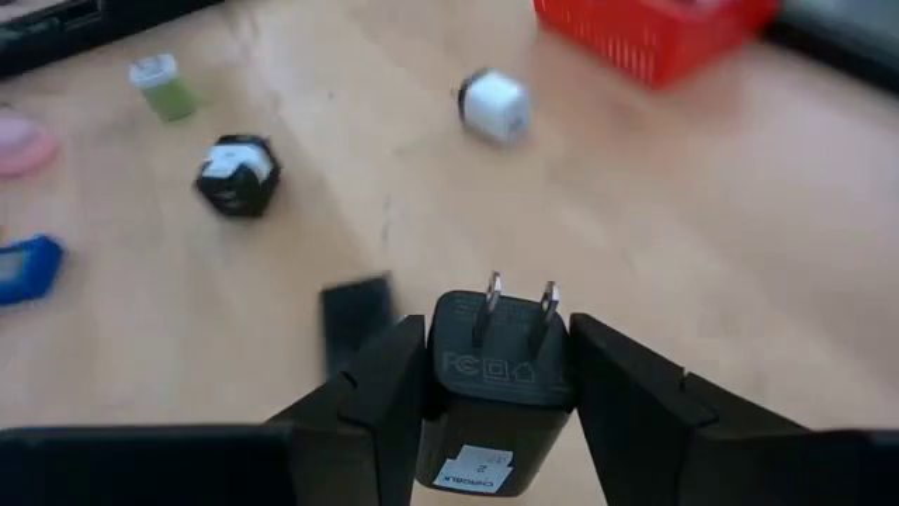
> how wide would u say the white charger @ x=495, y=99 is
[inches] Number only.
1.7
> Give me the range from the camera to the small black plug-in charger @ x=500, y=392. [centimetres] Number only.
9.0
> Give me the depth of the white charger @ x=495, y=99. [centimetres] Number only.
25.8
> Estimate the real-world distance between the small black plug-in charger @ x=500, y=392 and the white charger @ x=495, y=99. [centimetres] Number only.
20.5
